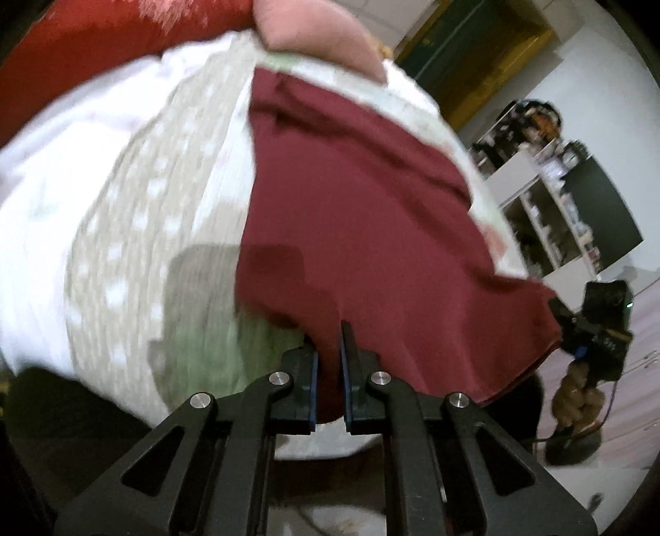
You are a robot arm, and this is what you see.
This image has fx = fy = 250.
- Estimate the extra distance from the camera to the dark red garment seen at (x=362, y=231) compared with the quilted bedspread seen at (x=136, y=231). Use cm.
- 9.6 cm
- From the camera, how far is the spot at (x=293, y=275) (cm)?
- 18.0 cm
- What is the distance between the camera and the spot at (x=312, y=159) (cm)?
- 26.1 cm
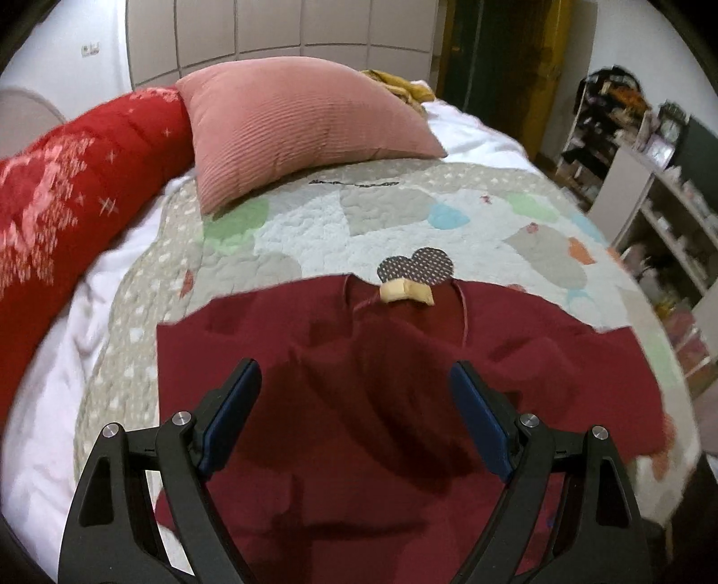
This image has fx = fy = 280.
- Estimate the extra distance from the camera to the pink ribbed pillow seen at (x=295, y=130) compared with the tan label seen at (x=406, y=291). Use cm.
- 6.5 cm
- From the camera, how far is the quilted bedspread seen at (x=314, y=233) (cm)?
- 28.8 cm
- What is the distance between the camera and the spot at (x=381, y=359) (cm)?
- 16.2 cm
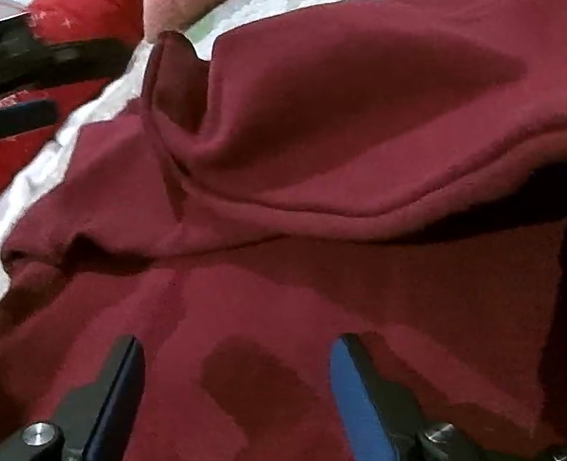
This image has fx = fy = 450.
- Estimate the extra distance from the camera to the spot at (x=183, y=296) compared with the spot at (x=267, y=425). Use cm.
- 5.3 cm
- From the camera, how far is the spot at (x=401, y=49) (cm)?
- 13.8 cm
- What is the distance between the camera and the spot at (x=215, y=459) (cm)?
- 11.8 cm
